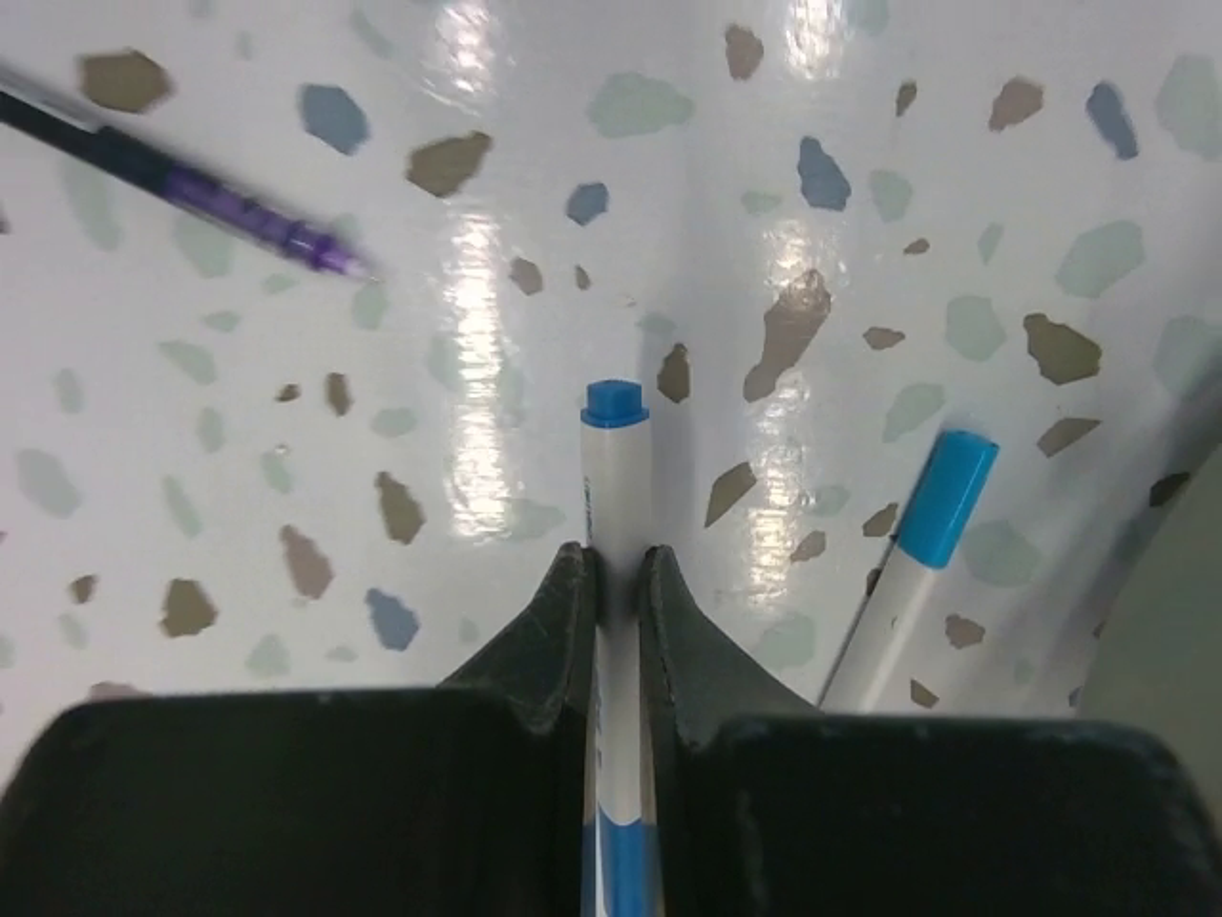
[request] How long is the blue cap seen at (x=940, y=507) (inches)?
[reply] Best guess, 1.2 inches.
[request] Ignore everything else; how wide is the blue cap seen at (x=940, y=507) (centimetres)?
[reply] Probably around 1.3 centimetres.
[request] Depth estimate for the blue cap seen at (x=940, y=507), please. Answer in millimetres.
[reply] Roughly 171 millimetres from the viewpoint.
